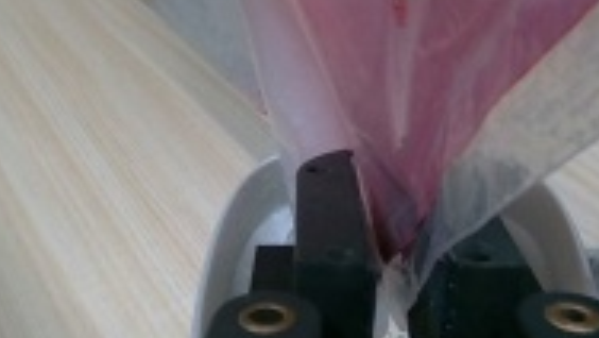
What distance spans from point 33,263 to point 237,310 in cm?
22.1

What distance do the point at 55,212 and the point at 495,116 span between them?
246 millimetres

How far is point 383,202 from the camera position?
0.321ft

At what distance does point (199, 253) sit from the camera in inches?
10.59

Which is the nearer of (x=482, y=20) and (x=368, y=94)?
(x=482, y=20)

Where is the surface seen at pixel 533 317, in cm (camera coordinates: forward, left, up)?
(7.2, -2.5, -1.6)

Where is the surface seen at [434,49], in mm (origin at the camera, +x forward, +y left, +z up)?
(84, -17, 15)

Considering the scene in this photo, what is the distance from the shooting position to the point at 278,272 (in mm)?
91

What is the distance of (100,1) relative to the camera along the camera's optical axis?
389 mm

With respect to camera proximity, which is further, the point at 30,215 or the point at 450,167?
the point at 30,215

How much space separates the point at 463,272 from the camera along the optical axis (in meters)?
0.08

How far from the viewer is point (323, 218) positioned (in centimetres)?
8.9

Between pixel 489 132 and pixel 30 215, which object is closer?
pixel 489 132

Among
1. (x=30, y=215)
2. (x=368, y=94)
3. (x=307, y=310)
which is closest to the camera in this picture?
(x=307, y=310)

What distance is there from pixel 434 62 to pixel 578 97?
0.02 m

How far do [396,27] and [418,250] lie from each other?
0.03 metres

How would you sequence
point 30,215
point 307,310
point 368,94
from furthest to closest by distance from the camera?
point 30,215 → point 368,94 → point 307,310

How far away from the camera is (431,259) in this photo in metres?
0.09

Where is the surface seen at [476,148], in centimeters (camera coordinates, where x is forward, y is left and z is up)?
(7.9, -2.0, 0.2)

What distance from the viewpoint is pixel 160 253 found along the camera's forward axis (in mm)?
270

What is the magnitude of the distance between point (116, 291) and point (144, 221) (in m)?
0.03

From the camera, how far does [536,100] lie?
0.07m
